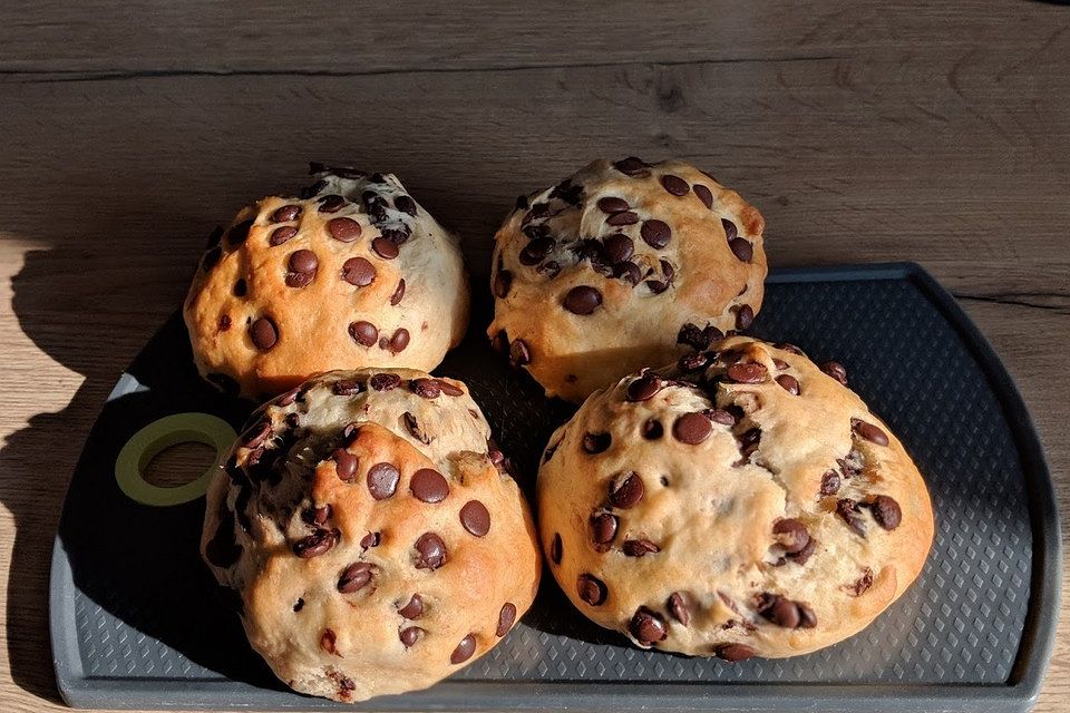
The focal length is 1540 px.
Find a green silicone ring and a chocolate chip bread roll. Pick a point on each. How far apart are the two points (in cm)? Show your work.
Green silicone ring: at (162, 441), depth ≈ 50.3 cm
Chocolate chip bread roll: at (731, 507), depth ≈ 41.8 cm
Difference in the image plane ≈ 17.6 cm
Depth difference = 50.3 − 41.8 = 8.5 cm
Distance = √(difference in the image plane² + depth difference²) = √(17.6² + 8.5²) = 19.5 cm
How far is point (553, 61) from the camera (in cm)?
63.2
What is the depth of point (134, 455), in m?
0.498
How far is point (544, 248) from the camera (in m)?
0.477
